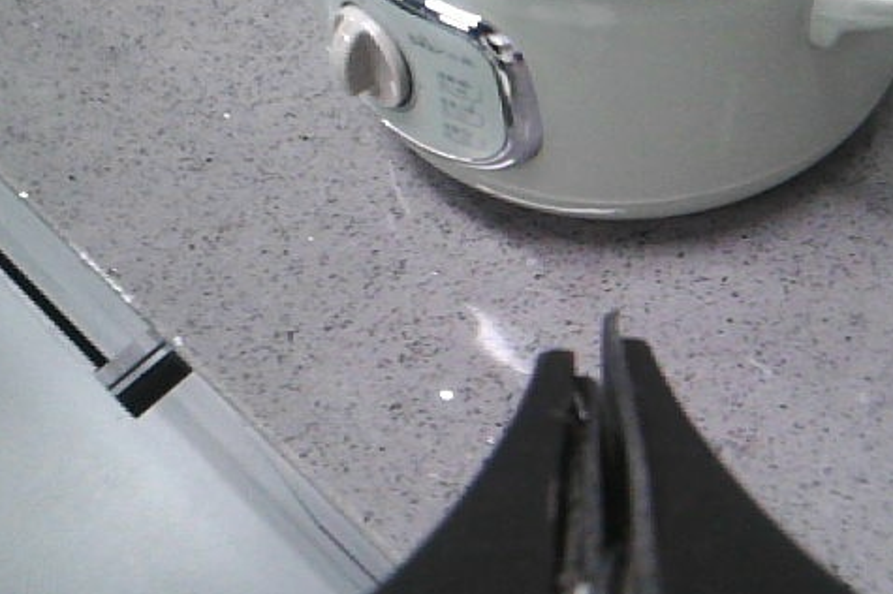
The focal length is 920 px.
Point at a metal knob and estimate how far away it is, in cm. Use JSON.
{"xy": [369, 64], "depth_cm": 32.4}
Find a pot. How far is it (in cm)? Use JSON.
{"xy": [574, 78], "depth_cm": 29.3}
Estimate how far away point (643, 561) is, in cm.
7.1
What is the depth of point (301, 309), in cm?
36.0
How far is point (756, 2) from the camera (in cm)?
27.9
